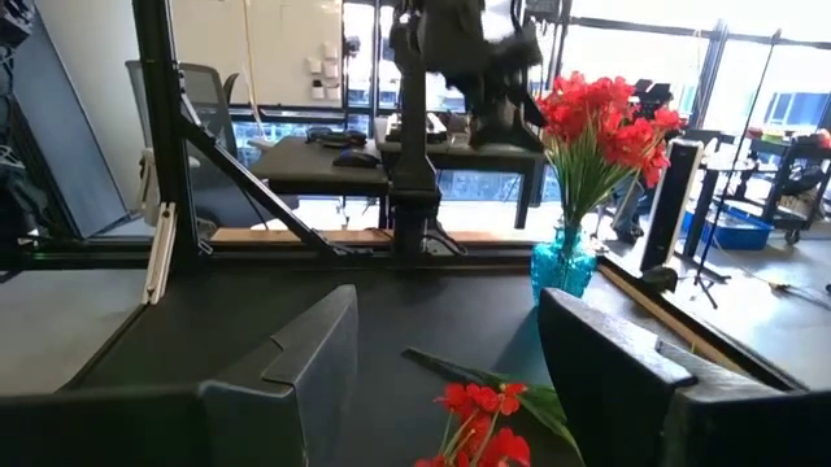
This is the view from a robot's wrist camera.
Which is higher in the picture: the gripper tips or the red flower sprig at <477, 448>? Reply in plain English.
In the picture, the gripper tips appear higher than the red flower sprig at <477, 448>.
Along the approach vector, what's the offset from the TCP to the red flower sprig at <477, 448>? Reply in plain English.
Approx. 17.5 cm.
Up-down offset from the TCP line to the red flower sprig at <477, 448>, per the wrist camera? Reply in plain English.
Moving 24.1 cm down aligns it.
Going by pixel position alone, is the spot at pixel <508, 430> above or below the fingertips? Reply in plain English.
In the photo, the spot at pixel <508, 430> is below the fingertips.
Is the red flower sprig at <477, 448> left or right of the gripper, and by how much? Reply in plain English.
Close to 3.5 cm right.
